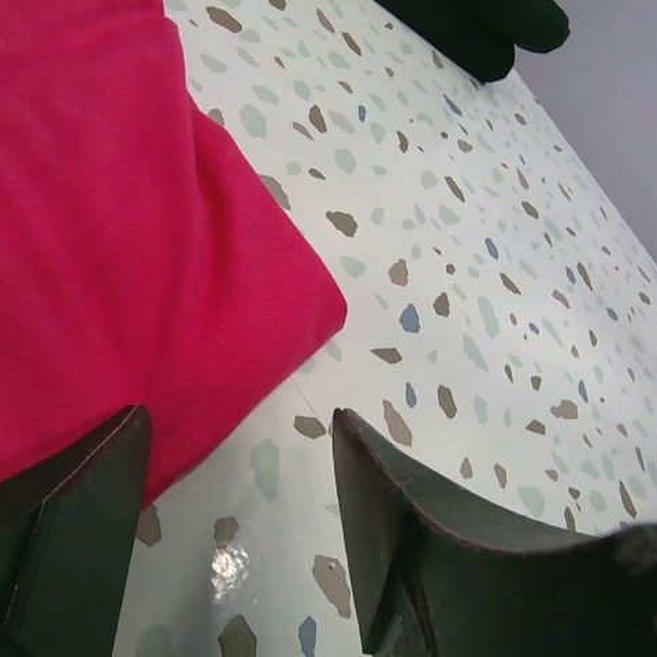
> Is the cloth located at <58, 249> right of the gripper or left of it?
Hmm, left.
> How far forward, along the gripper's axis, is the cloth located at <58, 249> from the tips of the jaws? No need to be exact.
About 4 centimeters.
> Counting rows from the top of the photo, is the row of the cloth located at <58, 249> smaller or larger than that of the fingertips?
The row number is smaller for the cloth located at <58, 249>.
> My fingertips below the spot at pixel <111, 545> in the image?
No.
